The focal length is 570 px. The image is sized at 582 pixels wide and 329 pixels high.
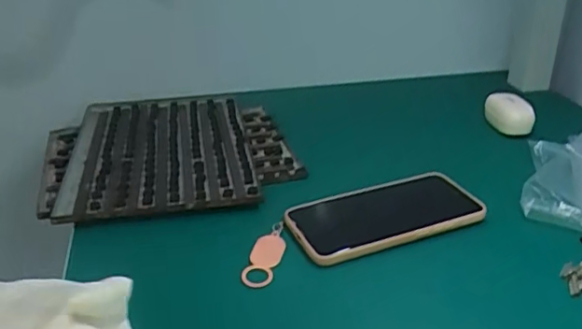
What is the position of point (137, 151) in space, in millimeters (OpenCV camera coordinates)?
(-153, -13, 569)

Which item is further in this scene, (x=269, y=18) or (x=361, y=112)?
(x=361, y=112)

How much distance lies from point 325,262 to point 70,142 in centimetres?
32.9

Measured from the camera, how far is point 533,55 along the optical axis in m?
0.767

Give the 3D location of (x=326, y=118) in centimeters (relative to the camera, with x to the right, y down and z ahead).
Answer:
(4.3, -5.5, 67.8)

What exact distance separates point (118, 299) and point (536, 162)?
445mm

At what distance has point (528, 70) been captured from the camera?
775mm

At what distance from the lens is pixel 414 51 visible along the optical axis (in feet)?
3.339

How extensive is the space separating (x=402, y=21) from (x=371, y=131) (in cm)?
33.5

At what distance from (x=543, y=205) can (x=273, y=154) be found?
0.260 m

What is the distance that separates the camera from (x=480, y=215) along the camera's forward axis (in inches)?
19.02

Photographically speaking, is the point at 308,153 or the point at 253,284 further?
the point at 308,153

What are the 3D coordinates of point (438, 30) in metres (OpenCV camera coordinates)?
(0.266, -0.241, 1.029)

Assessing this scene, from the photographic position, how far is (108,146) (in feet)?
1.940

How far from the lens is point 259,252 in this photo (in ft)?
1.465

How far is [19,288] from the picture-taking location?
237mm

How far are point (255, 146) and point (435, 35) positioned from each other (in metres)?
0.556

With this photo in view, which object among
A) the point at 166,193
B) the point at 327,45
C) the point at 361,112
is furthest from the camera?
the point at 327,45

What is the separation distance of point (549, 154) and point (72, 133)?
0.496 meters

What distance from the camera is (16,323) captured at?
208 mm

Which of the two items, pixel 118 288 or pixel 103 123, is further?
pixel 103 123

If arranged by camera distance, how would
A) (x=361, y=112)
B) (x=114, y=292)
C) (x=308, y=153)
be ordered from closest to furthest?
(x=114, y=292), (x=308, y=153), (x=361, y=112)

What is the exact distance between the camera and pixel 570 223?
47.9 centimetres
